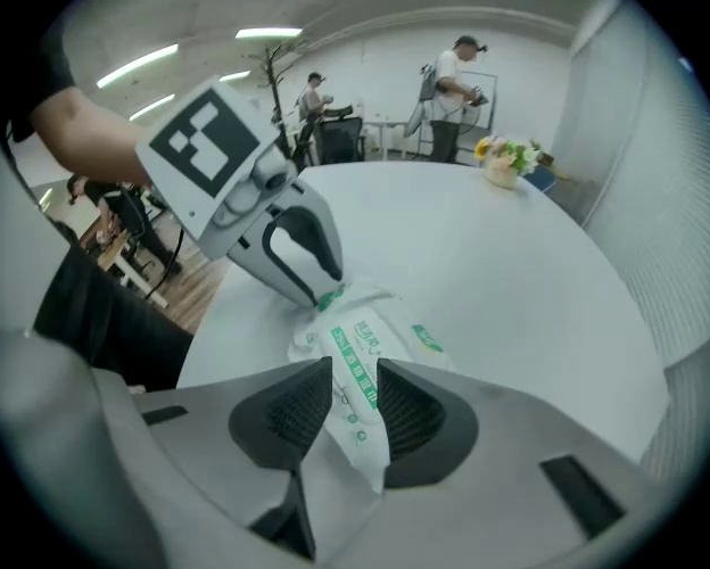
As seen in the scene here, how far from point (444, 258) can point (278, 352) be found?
26.7 cm

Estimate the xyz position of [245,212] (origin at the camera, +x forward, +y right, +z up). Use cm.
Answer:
(11.2, -8.3, 5.4)

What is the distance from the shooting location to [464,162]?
2.766 metres

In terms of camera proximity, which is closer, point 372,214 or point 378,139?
point 372,214

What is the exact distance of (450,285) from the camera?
224mm

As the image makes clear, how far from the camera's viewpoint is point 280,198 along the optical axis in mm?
135

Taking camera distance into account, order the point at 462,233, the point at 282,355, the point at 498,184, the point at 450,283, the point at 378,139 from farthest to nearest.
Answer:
1. the point at 378,139
2. the point at 498,184
3. the point at 462,233
4. the point at 450,283
5. the point at 282,355

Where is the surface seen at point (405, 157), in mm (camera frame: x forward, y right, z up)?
(3336, 1170, 2911)

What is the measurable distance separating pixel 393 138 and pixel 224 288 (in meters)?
4.705

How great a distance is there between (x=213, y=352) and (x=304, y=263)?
18.8 cm

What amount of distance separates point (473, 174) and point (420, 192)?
1.053 feet

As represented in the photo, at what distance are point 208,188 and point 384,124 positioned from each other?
3.804m

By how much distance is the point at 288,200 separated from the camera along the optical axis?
5.55 inches

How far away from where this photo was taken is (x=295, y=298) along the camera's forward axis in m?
0.158

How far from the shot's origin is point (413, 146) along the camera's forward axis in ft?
10.342

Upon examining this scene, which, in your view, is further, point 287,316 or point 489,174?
point 489,174

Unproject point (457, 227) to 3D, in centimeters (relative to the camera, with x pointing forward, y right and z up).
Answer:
(29.8, 20.1, 11.1)

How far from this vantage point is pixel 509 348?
0.162 m

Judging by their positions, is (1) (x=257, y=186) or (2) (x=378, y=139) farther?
(2) (x=378, y=139)

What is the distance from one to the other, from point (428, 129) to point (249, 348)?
433.6cm

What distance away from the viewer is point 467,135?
2.265 meters

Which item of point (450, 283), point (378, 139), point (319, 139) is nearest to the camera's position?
point (450, 283)

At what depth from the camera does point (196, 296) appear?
1.302 metres
